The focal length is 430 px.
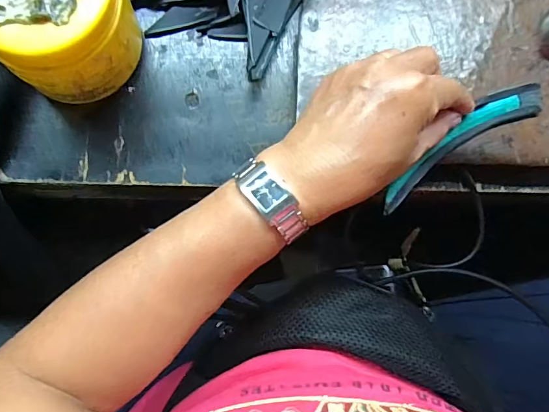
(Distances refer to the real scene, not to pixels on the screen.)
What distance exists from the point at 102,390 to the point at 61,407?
0.084 ft

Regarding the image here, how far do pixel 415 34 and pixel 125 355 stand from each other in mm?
293

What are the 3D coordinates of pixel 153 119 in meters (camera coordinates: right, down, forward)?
(-0.094, -0.067, 0.320)

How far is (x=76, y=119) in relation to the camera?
1.028 ft

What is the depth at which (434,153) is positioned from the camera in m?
0.31

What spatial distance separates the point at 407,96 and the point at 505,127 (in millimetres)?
117

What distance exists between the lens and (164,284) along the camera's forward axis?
0.24 meters

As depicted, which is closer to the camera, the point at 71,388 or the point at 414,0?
the point at 71,388

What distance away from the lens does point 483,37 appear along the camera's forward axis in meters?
0.33

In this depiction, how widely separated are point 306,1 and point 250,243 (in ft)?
0.63

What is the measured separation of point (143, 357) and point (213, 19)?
24.7 cm

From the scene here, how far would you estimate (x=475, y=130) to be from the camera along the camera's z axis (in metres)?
0.32

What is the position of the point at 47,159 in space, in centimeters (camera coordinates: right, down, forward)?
(-17.4, -3.6, 30.8)

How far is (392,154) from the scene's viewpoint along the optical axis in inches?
9.86

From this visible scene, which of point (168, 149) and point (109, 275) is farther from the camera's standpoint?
point (168, 149)

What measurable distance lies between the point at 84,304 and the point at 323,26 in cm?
25.2

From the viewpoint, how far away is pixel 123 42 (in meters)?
0.27

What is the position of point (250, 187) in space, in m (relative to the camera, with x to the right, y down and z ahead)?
(-0.015, -0.011, 0.247)

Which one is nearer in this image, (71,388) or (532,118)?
(71,388)

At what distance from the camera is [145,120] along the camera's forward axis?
1.047 feet

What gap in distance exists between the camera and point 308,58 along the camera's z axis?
314mm
